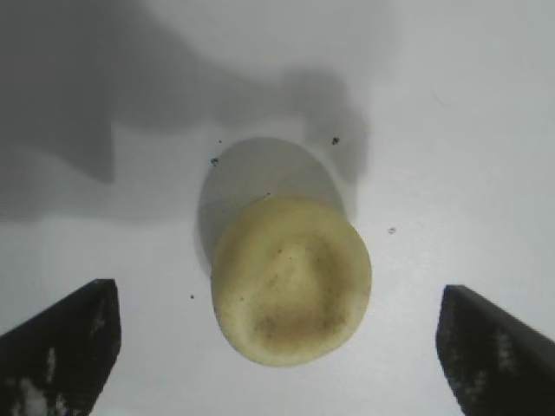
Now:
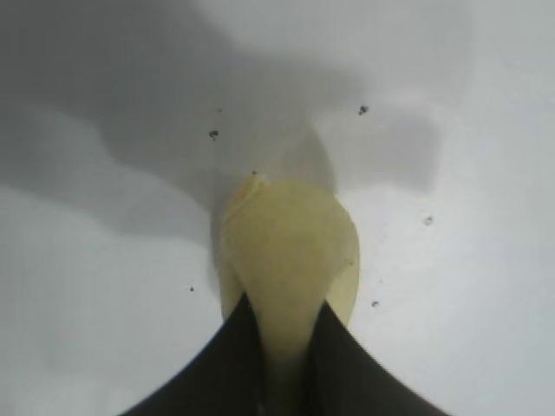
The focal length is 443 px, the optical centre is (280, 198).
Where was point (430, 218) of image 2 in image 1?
[393, 229]
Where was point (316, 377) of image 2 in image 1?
on the gripper
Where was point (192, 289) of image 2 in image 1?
[192, 297]
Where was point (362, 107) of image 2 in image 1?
[335, 139]
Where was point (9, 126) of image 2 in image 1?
[37, 154]
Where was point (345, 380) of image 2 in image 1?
on the gripper
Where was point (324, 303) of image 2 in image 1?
on the gripper
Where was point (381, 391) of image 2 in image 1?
on the gripper
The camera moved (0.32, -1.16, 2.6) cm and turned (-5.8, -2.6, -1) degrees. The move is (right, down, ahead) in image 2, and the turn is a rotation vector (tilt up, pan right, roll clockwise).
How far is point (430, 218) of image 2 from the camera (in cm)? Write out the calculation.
Match in image 1: (393, 229)
Lens distortion: small
With the camera's turn undone = (393, 229) rotated by (5.8, 2.6, 1) degrees = (414, 186)
Parallax in y = 186 - 218 = -32 px
Pixels from centre = 186 - 198 = -12 px
Depth = (focal length * move down - pixels from centre * move ahead) / parallax = (443 * (-1.16) - (-12) * 2.6) / (-32) = (-513.88 - (-31.2)) / (-32) = -482.68 / (-32) = 15.1 cm
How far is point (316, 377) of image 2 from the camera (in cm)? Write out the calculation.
Match in image 1: it moves with the camera, so can't triangulate
Depth ≈ 7.6 cm
